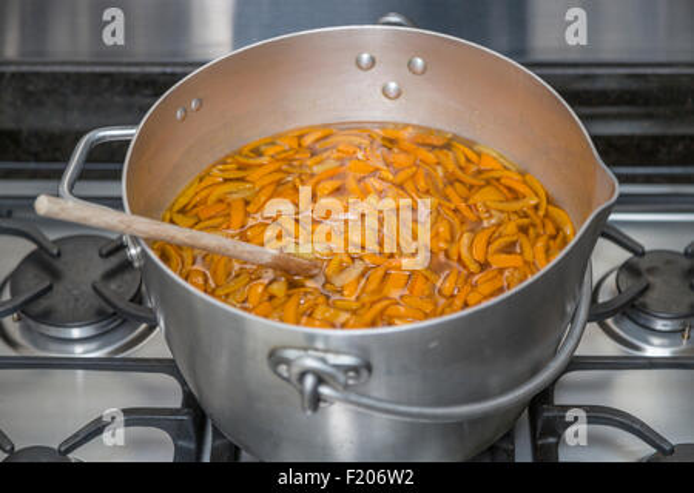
Measured end to end, the burner cap seen at x=73, y=282 is approximately 9.8 cm.
Comparing how far the pot handle seen at x=338, y=378 and the burner cap seen at x=73, y=282 are from the camera, the nearer is the pot handle.
